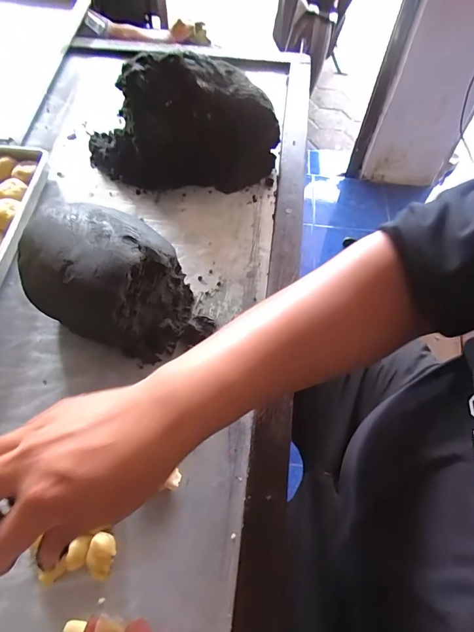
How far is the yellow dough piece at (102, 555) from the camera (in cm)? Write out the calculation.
Edges: (108, 532), (95, 579)
Real size ≈ 3.8 cm
Apparent size = √((108 − 95)² + (579 − 532)²) = 49 px
Focal length ≈ 390 px
Distance = focal length × real size ÷ apparent size = 390 × 3.8 ÷ 49 = 30.2 cm
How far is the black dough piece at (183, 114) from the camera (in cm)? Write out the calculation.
Edges: (89, 137), (280, 137)
Real size ≈ 25.5 cm
Apparent size = 280 − 89 = 191 px
Distance = focal length × real size ÷ apparent size = 390 × 25.5 ÷ 191 = 52.1 cm
